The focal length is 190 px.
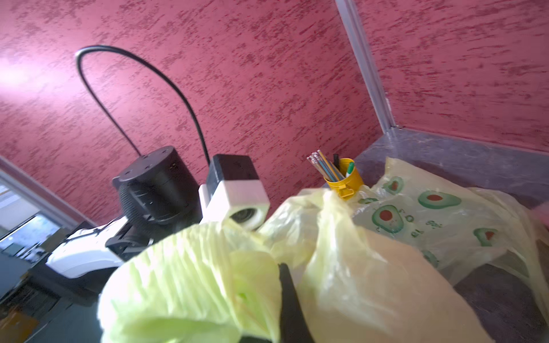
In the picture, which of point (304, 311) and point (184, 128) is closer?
point (304, 311)

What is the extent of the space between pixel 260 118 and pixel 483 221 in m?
0.564

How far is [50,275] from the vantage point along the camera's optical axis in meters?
0.298

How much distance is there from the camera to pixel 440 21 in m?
0.423

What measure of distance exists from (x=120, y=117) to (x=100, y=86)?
8.0cm

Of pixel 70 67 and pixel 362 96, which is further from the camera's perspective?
pixel 362 96

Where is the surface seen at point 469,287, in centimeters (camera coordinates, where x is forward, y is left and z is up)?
(32.2, -33.2, -18.7)

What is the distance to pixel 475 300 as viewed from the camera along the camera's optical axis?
30.9 cm

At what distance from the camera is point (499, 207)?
34.2 centimetres

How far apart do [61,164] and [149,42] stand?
402 millimetres

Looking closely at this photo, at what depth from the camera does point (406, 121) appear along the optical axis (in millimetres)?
699

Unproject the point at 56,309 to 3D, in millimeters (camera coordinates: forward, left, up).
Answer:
(334, 372, -229)

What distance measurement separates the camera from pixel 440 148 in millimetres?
547

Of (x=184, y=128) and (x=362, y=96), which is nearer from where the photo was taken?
(x=184, y=128)

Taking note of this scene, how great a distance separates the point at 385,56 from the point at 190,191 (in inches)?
27.17

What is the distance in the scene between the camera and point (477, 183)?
427mm

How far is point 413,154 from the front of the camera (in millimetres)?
586
